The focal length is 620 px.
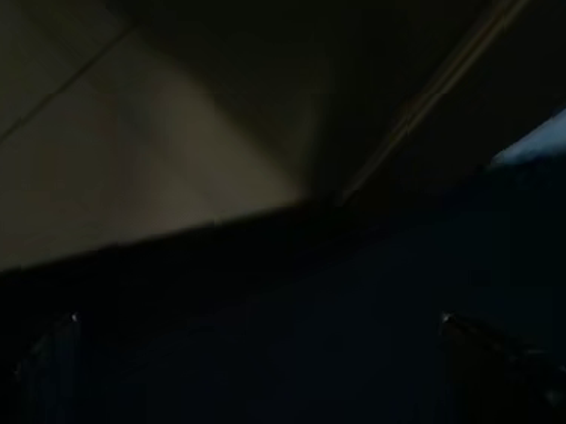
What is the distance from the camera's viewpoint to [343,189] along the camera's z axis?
693mm

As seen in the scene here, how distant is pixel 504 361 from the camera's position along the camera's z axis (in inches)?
3.73

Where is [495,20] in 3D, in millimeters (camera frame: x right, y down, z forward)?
(108, -97, 337)

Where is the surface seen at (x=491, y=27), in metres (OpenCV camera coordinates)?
(0.107, -0.095, 0.342)

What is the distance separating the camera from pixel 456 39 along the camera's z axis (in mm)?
370

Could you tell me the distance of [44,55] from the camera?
2.639 ft

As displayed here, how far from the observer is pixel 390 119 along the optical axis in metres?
0.500

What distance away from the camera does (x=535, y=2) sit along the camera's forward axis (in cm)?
31.1

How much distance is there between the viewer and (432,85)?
1.380 ft

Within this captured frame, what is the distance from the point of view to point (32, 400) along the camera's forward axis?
8.2 centimetres

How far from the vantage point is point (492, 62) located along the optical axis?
0.362m
